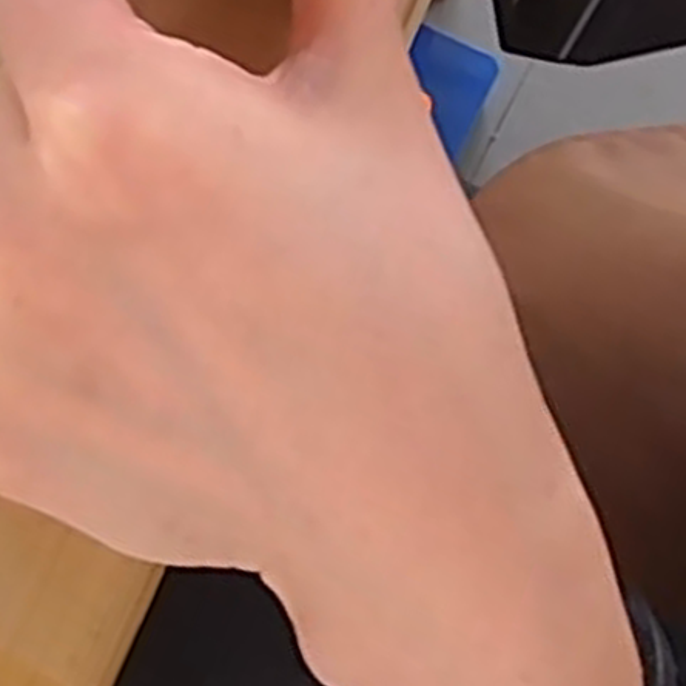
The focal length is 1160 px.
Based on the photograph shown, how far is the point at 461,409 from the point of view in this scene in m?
0.168

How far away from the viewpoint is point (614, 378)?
0.337m

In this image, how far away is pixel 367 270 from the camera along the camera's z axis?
0.528 ft

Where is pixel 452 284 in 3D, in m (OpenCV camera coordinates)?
(0.016, -0.009, 0.168)

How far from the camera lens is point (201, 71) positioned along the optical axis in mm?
153

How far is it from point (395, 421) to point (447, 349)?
13 millimetres

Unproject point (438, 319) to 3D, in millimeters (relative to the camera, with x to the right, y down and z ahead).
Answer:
(13, -4, 166)

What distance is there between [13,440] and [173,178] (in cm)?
4.9

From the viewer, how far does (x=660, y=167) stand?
16.48 inches

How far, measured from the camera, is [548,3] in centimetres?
23.0

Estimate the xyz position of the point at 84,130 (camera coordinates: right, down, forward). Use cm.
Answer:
(-3.3, -2.7, 14.4)

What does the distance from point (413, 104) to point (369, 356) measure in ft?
0.144

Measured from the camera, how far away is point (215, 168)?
15.0 centimetres

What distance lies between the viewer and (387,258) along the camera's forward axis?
0.535 ft

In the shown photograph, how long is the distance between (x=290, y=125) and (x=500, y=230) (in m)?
0.216

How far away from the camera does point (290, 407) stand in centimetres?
16.3

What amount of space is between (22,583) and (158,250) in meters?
0.071

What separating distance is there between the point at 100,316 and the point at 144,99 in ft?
0.099
